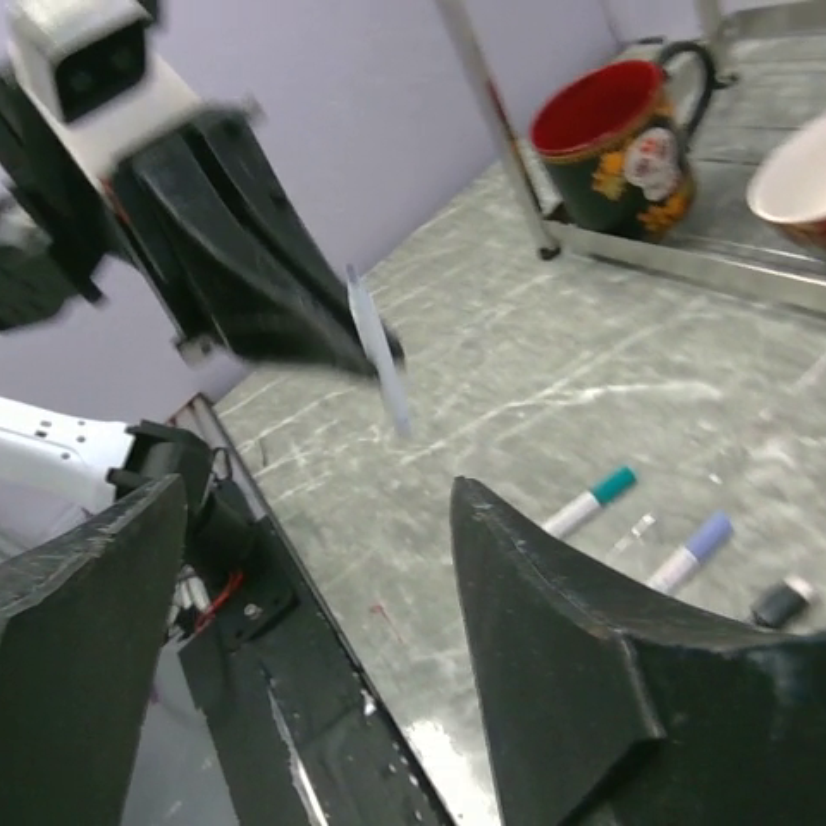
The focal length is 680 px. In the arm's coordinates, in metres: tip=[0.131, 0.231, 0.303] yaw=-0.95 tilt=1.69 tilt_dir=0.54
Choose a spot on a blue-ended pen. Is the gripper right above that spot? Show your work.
Blue-ended pen: at (622, 480)
Spot straight below the gripper: below the picture
Offset right in the picture ≈ 0.040 m
Offset up in the picture ≈ 0.207 m
Picture right, in the arm's axes = (cos(yaw), sin(yaw)) = (cos(-0.95), sin(-0.95)) = (0.582, -0.813)
Picture up, in the arm's axes = (-sin(yaw), cos(yaw)) = (0.813, 0.582)
Move = offset right * picture right + offset up * picture up = 0.040 * (0.582, -0.813) + 0.207 * (0.813, 0.582) = (0.192, 0.088) m
Goal = tip + move = (0.131, 0.231) + (0.192, 0.088) = (0.323, 0.319) m
Length of the move = sqrt(0.192^2 + 0.088^2) = 0.211 m
Lined up (within 0.02 m)? 0.211 >= 0.02, so no
